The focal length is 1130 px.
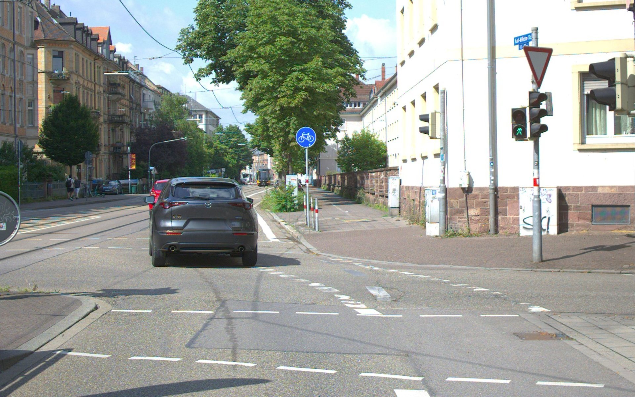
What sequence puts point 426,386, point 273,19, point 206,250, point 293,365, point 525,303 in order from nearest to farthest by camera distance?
point 426,386, point 293,365, point 525,303, point 206,250, point 273,19

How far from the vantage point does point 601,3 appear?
78.7 ft

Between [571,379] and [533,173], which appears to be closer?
[571,379]

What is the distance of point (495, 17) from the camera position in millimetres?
24698

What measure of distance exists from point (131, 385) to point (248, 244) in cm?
1015

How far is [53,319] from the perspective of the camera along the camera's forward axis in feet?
38.7

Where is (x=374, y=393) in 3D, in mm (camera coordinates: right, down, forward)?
(437, 1460, 8356)

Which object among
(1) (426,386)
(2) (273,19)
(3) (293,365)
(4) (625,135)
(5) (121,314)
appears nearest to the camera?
(1) (426,386)

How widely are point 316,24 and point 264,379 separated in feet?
152

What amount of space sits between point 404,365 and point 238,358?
4.68 ft

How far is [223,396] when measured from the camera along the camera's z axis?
8009 mm

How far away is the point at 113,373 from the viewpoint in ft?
29.3

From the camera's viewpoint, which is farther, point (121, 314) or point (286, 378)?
point (121, 314)

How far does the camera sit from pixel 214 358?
384 inches

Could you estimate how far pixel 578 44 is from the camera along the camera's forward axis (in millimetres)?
24110

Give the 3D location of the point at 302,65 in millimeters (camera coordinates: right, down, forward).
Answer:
(-622, -6038, 53500)

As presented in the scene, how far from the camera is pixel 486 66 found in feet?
81.3

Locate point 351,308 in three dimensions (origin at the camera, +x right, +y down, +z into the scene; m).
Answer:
(0.43, 1.37, 13.66)

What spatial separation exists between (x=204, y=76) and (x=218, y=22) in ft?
18.0

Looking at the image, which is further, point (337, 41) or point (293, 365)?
point (337, 41)

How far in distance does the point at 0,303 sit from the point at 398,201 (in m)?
29.0

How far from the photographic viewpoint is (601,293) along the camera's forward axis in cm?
1482

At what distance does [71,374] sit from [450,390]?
2.95 metres
